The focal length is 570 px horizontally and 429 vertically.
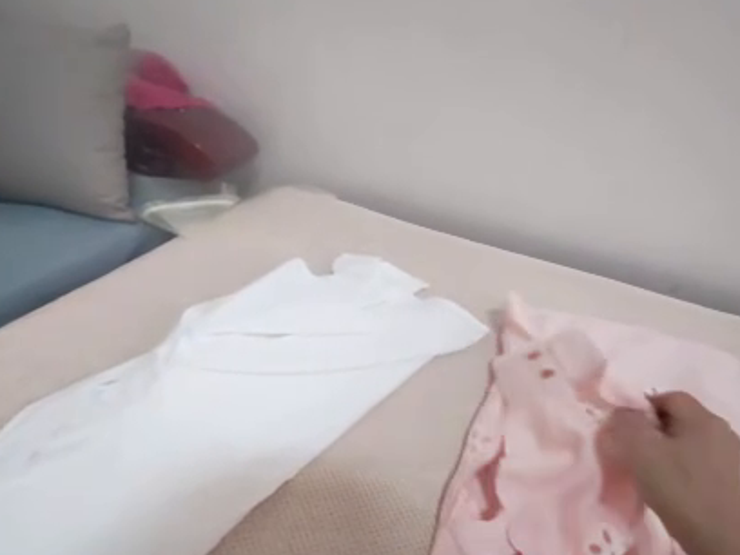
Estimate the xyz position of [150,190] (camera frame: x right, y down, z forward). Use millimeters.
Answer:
(-316, -165, 813)

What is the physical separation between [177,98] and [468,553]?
813 mm

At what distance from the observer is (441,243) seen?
2.634ft

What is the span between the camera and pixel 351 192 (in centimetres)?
84.3

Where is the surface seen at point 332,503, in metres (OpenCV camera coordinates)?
(-0.030, 0.233, 0.426)

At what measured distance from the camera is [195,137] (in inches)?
32.24

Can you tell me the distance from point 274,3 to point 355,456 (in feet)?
2.247

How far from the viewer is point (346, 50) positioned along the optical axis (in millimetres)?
716

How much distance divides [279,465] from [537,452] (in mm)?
205

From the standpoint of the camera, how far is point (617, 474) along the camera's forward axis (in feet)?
1.335

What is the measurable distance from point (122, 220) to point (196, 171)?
0.155 metres

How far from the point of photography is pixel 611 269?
0.820 m

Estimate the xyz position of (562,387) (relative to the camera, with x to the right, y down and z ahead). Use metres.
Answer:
(0.161, 0.126, 0.492)

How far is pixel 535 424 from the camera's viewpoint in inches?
18.94

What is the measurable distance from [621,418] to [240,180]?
0.684m

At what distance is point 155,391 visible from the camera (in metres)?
0.465

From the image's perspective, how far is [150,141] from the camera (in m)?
0.816
